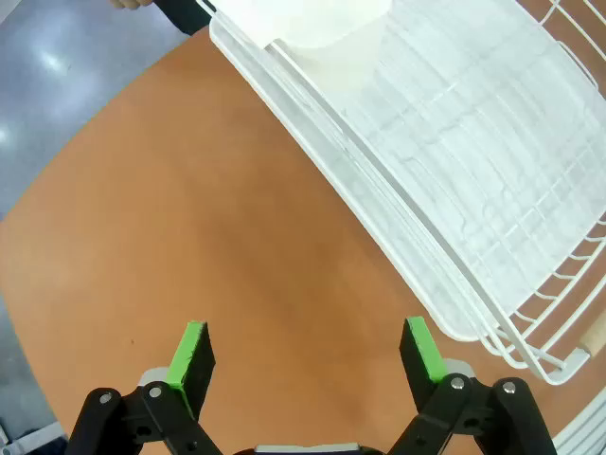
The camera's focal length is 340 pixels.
Can you tell me which is farther away, point (308, 435) or point (58, 65)?
A: point (308, 435) B: point (58, 65)
B
For this image, determine the depth of point (590, 150).
A: 10.5 in B: 18.2 in C: 31.5 in
A
For this photo, is point (52, 397) or point (553, 199) closer to the camera?
A: point (52, 397) B: point (553, 199)
B
Checking: how far is point (269, 145) from my camera right now?
A: 6.1 in B: 12.2 in C: 8.7 in
B
depth of point (517, 224)
A: 10.7 in B: 28.3 in C: 17.4 in
A
dist point (517, 224) to point (52, 397)?
A: 35.4 in B: 13.6 in C: 21.9 in
C
